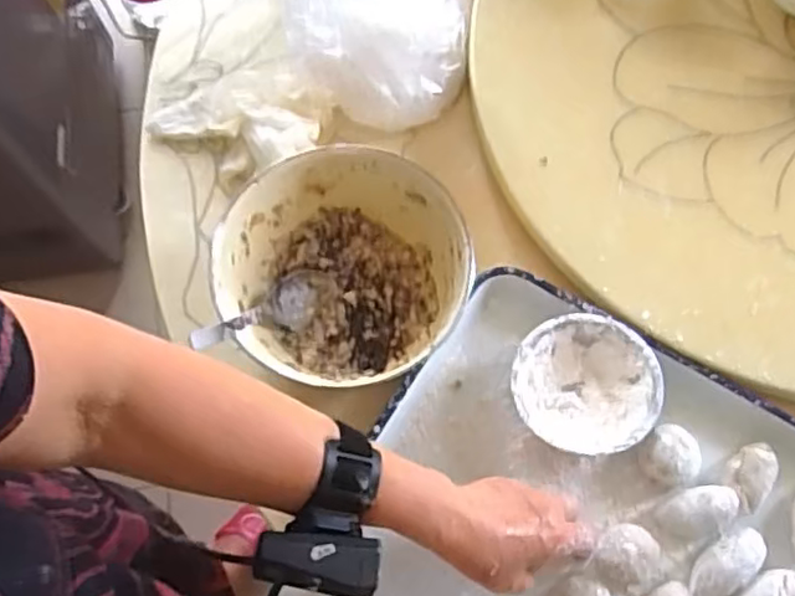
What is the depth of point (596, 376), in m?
0.602
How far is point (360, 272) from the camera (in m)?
0.582
